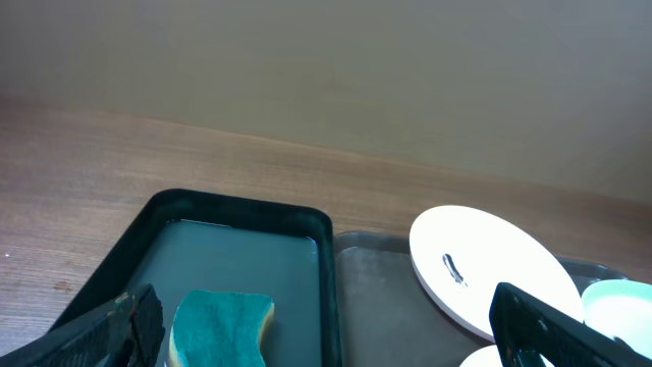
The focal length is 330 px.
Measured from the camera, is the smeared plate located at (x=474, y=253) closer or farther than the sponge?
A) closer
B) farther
B)
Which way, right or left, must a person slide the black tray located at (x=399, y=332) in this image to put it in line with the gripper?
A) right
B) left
B)
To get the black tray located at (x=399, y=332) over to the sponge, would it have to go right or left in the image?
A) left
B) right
A)
